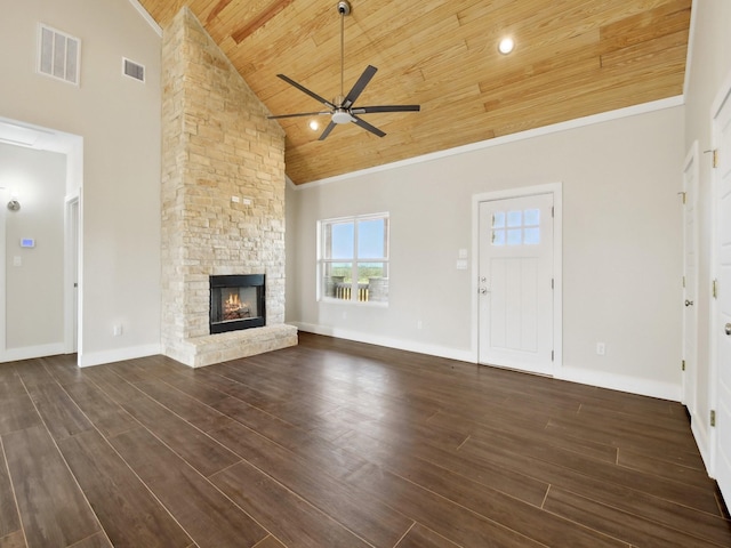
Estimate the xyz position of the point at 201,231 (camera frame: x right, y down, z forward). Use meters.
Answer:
(-2.21, -0.58, 4.57)

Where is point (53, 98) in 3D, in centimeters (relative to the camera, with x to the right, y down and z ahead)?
(-358, -201, 388)

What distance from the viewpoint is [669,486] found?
1939 mm

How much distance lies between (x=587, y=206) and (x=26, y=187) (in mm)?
6931

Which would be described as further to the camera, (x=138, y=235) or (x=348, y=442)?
(x=138, y=235)

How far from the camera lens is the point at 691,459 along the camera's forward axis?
221 cm

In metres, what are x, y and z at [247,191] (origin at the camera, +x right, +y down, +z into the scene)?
(-1.79, -1.25, 5.12)

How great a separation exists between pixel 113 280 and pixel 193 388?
2070 millimetres

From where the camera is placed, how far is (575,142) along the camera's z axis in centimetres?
369

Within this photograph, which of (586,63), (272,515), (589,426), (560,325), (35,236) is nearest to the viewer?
(272,515)

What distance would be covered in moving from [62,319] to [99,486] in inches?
158

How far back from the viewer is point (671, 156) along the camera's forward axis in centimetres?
320

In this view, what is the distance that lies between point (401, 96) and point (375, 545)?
4319 millimetres

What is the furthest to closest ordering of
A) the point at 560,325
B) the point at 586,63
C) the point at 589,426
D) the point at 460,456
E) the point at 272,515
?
1. the point at 560,325
2. the point at 586,63
3. the point at 589,426
4. the point at 460,456
5. the point at 272,515

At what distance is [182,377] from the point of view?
3.80 m

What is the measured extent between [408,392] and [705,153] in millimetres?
2937

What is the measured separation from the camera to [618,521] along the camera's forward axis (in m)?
1.68

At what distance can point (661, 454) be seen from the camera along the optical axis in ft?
7.45

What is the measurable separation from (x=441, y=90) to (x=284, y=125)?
8.76 feet

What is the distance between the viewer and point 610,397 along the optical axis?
3256 millimetres

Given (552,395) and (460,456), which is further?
(552,395)

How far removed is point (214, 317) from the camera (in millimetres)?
4836

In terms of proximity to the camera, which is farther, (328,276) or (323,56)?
(328,276)
